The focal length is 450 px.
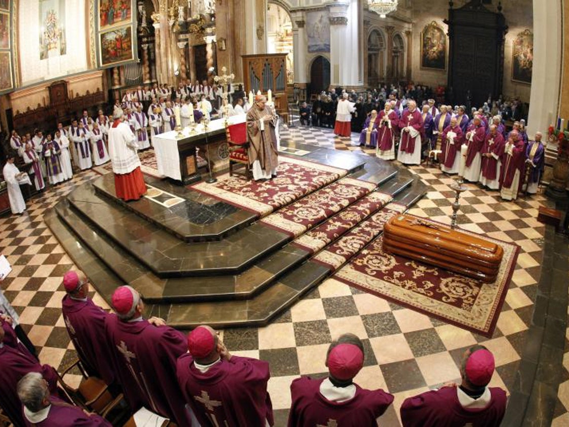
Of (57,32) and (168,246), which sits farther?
(57,32)

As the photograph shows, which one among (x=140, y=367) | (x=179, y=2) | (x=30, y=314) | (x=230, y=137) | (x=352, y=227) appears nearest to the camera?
(x=140, y=367)

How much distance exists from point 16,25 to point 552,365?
11.3 metres

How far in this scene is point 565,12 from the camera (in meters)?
8.73

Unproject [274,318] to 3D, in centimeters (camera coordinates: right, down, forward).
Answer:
(-13, 137, 580)

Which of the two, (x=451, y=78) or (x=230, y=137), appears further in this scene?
(x=451, y=78)

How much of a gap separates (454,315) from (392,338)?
0.96 metres

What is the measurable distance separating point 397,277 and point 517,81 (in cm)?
1492

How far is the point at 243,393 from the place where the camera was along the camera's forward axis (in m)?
3.04

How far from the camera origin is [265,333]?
5.56m

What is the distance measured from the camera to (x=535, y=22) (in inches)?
366

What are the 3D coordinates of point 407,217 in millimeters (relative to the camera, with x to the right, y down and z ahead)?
(1990, 62, 7193)

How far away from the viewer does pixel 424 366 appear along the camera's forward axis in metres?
4.89

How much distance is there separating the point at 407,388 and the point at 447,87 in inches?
734

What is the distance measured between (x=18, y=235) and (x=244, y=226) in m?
4.84

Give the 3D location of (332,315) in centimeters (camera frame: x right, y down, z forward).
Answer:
(63, 134, 584)

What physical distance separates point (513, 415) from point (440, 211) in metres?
5.05

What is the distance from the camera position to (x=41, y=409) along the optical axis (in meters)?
2.75

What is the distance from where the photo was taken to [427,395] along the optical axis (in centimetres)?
285

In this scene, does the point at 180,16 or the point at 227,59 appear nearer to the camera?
the point at 227,59

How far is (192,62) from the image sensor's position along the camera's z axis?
22332mm

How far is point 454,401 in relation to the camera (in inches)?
107

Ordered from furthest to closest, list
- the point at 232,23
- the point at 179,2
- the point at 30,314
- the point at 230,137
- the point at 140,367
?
1. the point at 179,2
2. the point at 232,23
3. the point at 230,137
4. the point at 30,314
5. the point at 140,367
